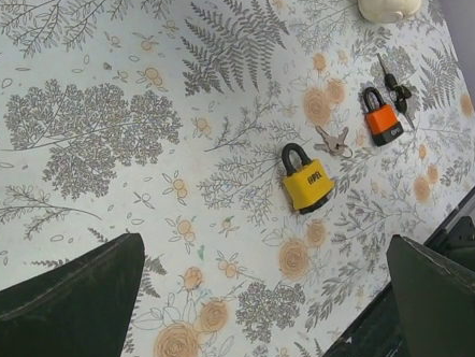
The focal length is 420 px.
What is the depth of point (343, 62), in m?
0.513
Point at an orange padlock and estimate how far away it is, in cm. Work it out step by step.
Location: (384, 125)
Edge pixels: (371, 87), (390, 141)
Size in pixels = √((390 − 371)² + (141 − 87)²) = 57 px
Actual size ≈ 7.4 cm
Depth = focal length × actual size ÷ size in pixels = 420 × 7.4 ÷ 57 = 54.5 cm
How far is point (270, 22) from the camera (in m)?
0.445
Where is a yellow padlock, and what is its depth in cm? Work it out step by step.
Location: (307, 185)
Edge pixels: (292, 143), (318, 208)
Size in pixels = √((318 − 292)² + (208 − 143)²) = 70 px
Actual size ≈ 7.1 cm
Depth = focal length × actual size ÷ size in pixels = 420 × 7.1 ÷ 70 = 42.6 cm
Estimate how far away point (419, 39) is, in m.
0.634
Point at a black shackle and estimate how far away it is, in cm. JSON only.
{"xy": [291, 147], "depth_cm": 42.9}
